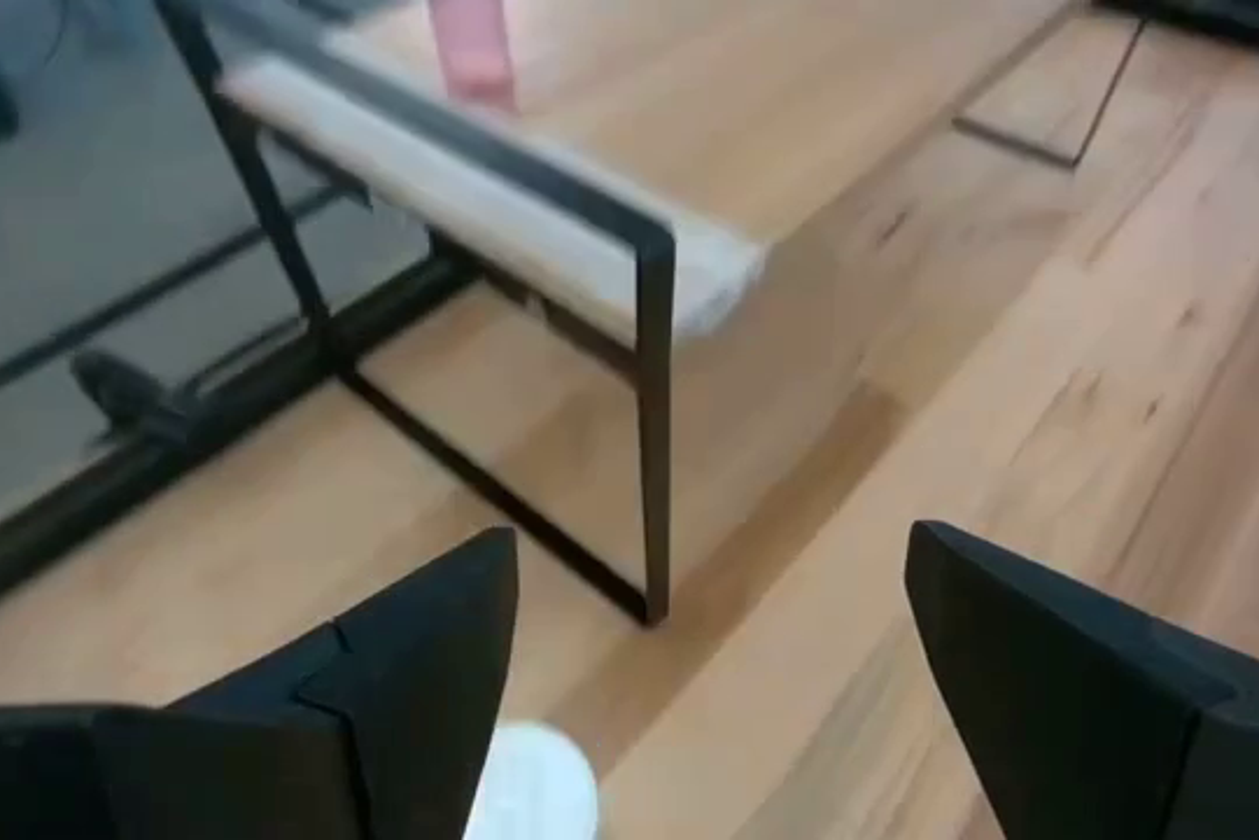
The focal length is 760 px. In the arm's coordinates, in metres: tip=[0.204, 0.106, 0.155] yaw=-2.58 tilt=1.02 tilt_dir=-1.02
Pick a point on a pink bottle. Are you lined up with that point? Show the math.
Pink bottle: at (490, 80)
Where the gripper would land if it went straight down: (667, 821)
Offset right in the image ≈ -0.059 m
Offset up in the image ≈ 0.190 m
Image right, in the arm's axes = (cos(yaw), sin(yaw)) = (cos(-2.58), sin(-2.58)) = (-0.846, -0.533)
Image up, in the arm's axes = (-sin(yaw), cos(yaw)) = (0.533, -0.846)
Move = offset right · image right + offset up · image up = -0.059 · (-0.846, -0.533) + 0.190 · (0.533, -0.846) = (0.151, -0.129) m
New position = tip + move = (0.204, 0.106) + (0.151, -0.129) = (0.355, -0.023) m
Length of the move = √(0.151² + (-0.129)²) = 0.199 m
Lined up (within 0.02 m)? 0.199 ≥ 0.02, so no
